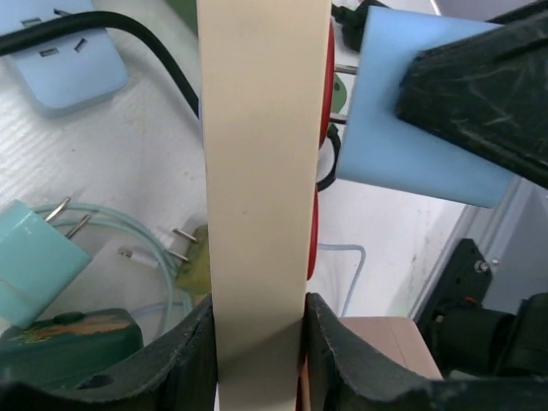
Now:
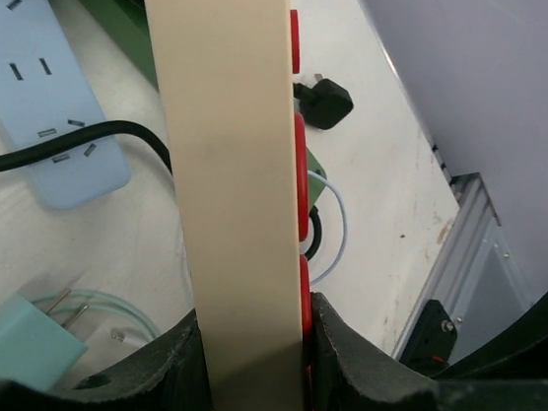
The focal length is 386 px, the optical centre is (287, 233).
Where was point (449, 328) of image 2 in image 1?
[484, 269]
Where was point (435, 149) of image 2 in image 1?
hidden
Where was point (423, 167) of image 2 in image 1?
hidden
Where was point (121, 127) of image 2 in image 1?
[113, 20]
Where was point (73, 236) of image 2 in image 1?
[73, 146]
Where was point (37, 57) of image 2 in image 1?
out of view
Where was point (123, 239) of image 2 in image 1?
[127, 154]
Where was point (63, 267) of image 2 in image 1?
[65, 179]
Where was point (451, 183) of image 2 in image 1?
hidden
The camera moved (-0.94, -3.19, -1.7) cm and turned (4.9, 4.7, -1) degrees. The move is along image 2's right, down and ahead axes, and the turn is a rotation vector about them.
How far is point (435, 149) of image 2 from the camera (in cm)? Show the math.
In image 1: hidden, so can't triangulate
Estimated depth ≈ 50.4 cm
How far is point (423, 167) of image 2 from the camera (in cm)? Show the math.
In image 1: hidden, so can't triangulate
Estimated depth ≈ 44.7 cm
